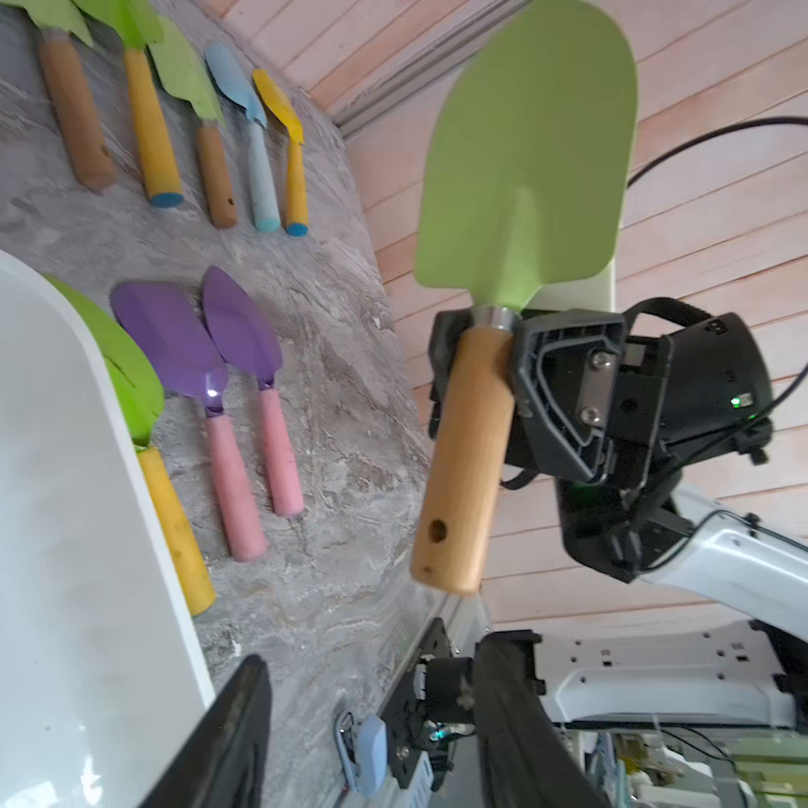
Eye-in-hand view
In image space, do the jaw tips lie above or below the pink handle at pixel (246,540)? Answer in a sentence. The jaw tips appear below the pink handle at pixel (246,540) in the photo.
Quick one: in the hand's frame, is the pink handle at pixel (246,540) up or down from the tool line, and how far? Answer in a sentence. The up/down offset of the pink handle at pixel (246,540) from the tool axis, in gripper coordinates, is 5.3 in down.
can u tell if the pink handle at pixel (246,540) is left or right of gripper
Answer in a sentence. With the gripper as reference, the pink handle at pixel (246,540) sits to the left.
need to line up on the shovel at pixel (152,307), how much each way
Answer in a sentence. Lining the jaws up with the shovel at pixel (152,307) requires a translation of 5.9 in left and 0.4 in up.
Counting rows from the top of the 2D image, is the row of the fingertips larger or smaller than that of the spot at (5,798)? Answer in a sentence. The row number is smaller for the fingertips.
